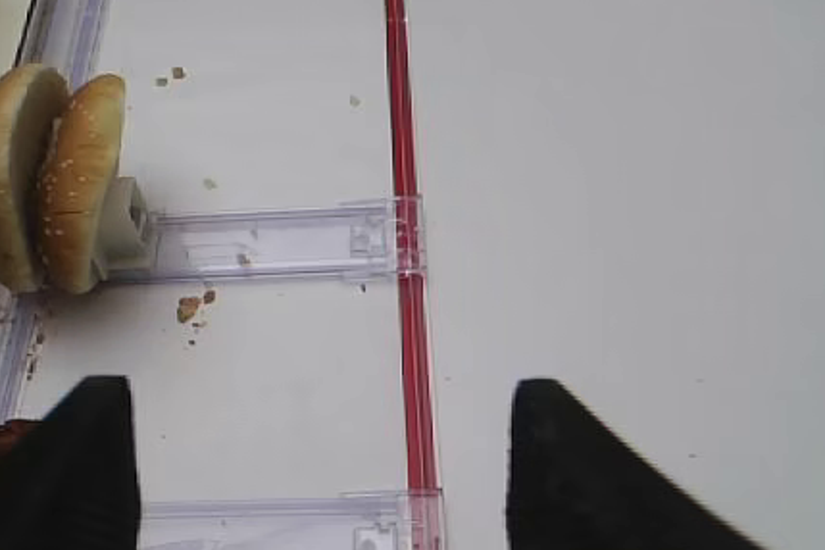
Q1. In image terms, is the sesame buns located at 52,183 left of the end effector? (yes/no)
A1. Yes.

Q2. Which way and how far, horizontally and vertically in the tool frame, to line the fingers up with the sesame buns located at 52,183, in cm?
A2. 9.5 centimetres to the left, 4.6 centimetres down.

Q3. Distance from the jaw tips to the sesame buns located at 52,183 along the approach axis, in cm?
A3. Approx. 21.3 centimetres.

